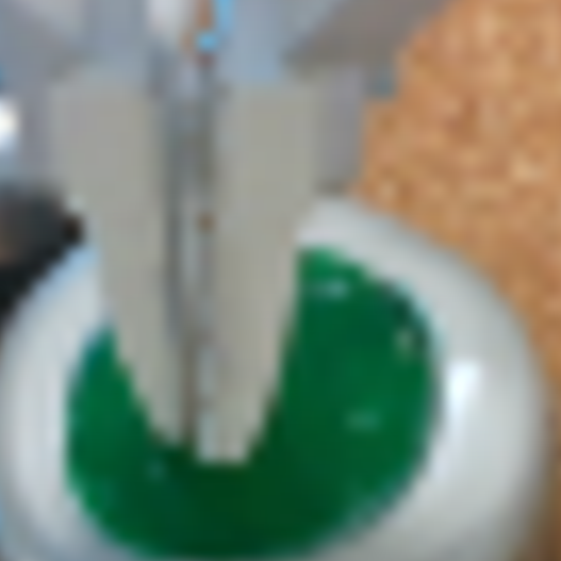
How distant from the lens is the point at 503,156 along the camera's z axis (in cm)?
26.0

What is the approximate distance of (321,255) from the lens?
205mm

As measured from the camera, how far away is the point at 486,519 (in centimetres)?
18.6

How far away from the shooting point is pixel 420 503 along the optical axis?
0.608 ft

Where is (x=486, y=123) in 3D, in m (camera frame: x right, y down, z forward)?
(0.031, -0.024, 0.264)

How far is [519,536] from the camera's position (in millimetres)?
189

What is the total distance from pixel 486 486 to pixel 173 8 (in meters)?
0.082

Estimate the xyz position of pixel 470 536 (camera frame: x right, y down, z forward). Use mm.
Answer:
(20, 27, 185)

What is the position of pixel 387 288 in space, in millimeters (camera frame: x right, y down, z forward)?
(12, 1, 201)

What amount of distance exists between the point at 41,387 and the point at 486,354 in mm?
50

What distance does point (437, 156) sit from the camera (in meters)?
0.261

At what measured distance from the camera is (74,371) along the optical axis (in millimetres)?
193

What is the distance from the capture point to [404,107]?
0.878ft

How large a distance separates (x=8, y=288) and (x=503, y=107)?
81mm

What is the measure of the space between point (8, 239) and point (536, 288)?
0.242ft

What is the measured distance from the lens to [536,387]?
0.196 metres

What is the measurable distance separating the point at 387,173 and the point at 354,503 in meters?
0.088
